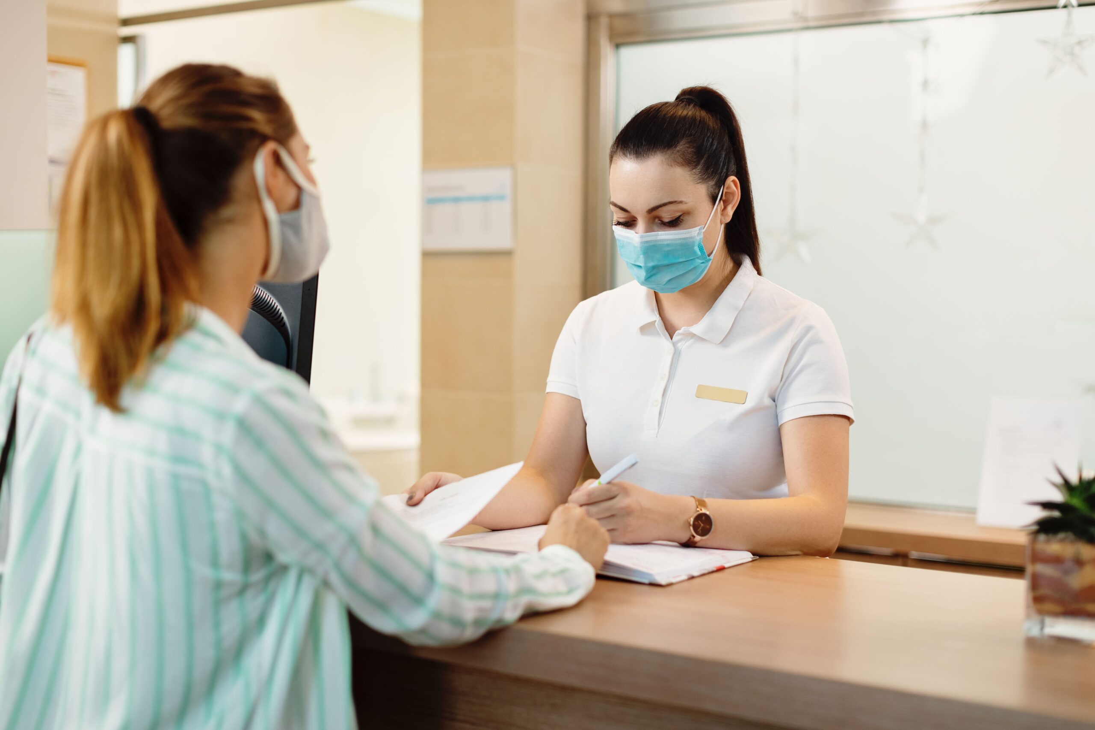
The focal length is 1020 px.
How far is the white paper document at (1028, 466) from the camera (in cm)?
280.9
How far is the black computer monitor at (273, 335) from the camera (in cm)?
151.4
